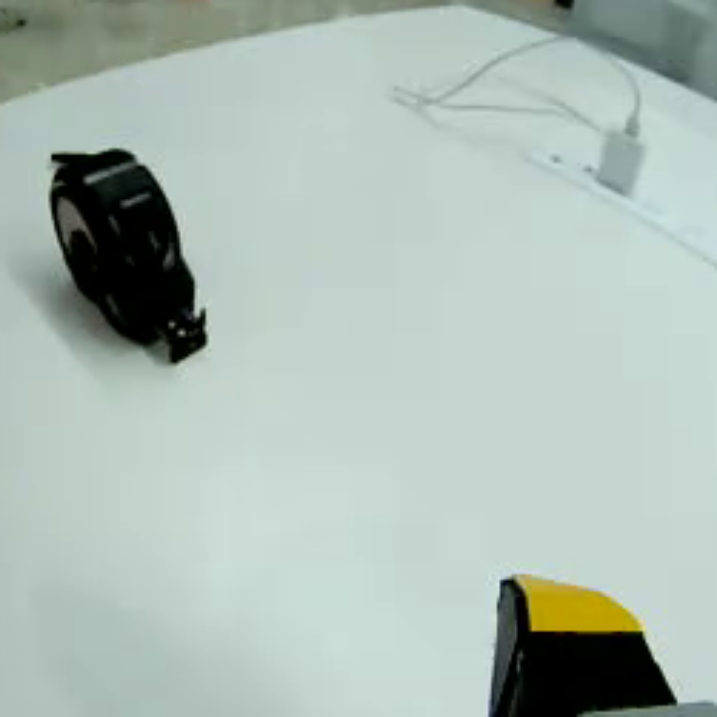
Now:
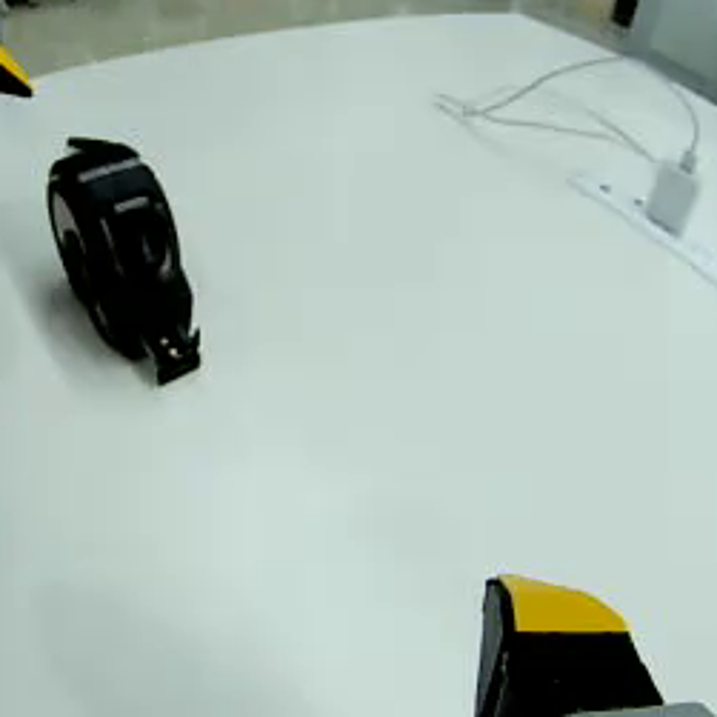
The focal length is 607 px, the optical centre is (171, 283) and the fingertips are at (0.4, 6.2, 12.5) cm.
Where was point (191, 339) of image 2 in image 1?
[197, 320]
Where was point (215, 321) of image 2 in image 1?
[214, 306]
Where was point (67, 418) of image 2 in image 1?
[76, 410]
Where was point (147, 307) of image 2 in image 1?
[154, 294]
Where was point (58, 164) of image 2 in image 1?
[60, 171]
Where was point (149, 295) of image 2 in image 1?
[156, 284]
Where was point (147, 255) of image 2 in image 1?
[153, 245]
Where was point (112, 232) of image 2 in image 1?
[121, 227]
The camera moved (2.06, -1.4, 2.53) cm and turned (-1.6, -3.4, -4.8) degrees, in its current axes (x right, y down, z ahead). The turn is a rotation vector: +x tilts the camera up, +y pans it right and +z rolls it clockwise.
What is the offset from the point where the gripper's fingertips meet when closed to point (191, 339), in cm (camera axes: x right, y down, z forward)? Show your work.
Same point in image 1: (197, 320)
Lens distortion: small
Corrected for the turn = (197, 320) rotated by (1.6, 3.4, 4.8) degrees = (231, 307)
Shift in x = 231 - 191 = 40 px
Pixels from centre = 231 - 171 = 60 px
Depth = (focal length × move right - pixels from centre × move ahead) / shift = (607 × 2.06 - 60 × 2.53) / 40 = (1250.42 - 151.8) / 40 = 1098.62 / 40 = 27.5 cm
Right of the camera = (x - centre x) × depth / focal length = (191 - 171) × 27.5 / 607 = 0.9 cm
Down from the camera = (y - centre y) × depth / focal length = (339 - 283) × 27.5 / 607 = 2.5 cm
From the fingertips = (right, down, depth) - fingertips = (0.9, 2.5, 27.5) - (0.4, 6.2, 12.5) = (0.5, -3.7, 15.0) cm
Would the fingertips close on that exact spot? no
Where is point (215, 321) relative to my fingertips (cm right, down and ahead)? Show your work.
Same point in image 1: (214, 306)
Lens distortion: small
Corrected for the turn = (214, 306) rotated by (1.6, 3.4, 4.8) degrees = (249, 294)
Shift in x = 249 - 215 = 34 px
Pixels from centre = 249 - 171 = 78 px
Depth = (focal length × move right - pixels from centre × move ahead) / shift = (607 × 2.06 - 78 × 2.53) / 34 = (1250.42 - 197.34) / 34 = 1053.08 / 34 = 31.0 cm
Right of the camera = (x - centre x) × depth / focal length = (215 - 171) × 31.0 / 607 = 2.2 cm
Down from the camera = (y - centre y) × depth / focal length = (321 - 283) × 31.0 / 607 = 1.9 cm
From the fingertips = (right, down, depth) - fingertips = (2.2, 1.9, 31.0) - (0.4, 6.2, 12.5) = (1.8, -4.3, 18.5) cm
Would the fingertips close on that exact spot? no
